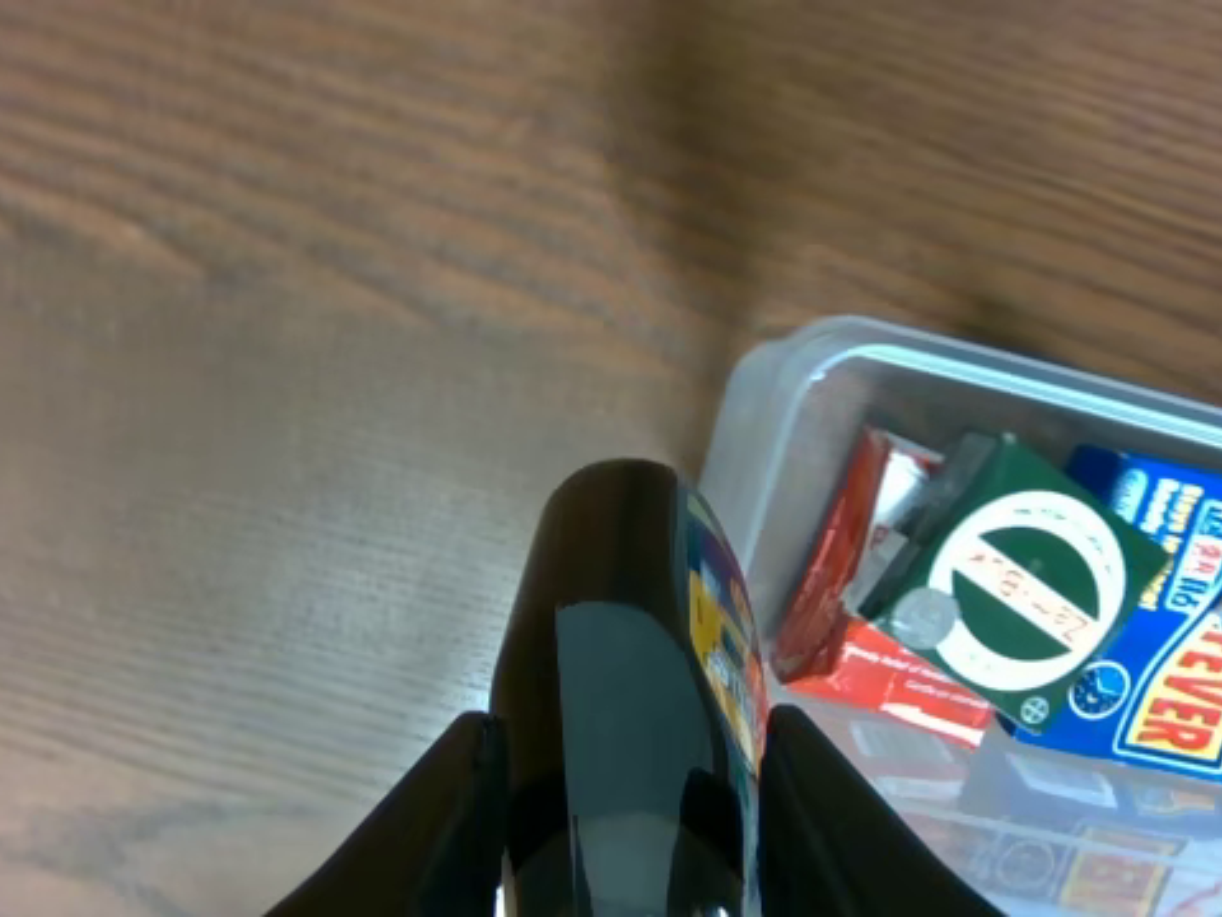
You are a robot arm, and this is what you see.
Q1. The green Zam-Buk box at x=1019, y=574 less wide than 0.03 m? Answer yes or no.
A1. No

Q2. the depth at the green Zam-Buk box at x=1019, y=574? Round it.
A2. 0.22 m

Q3. Please report the distance between the lens and the blue pack at x=1177, y=709. Round it.
A3. 0.27 m

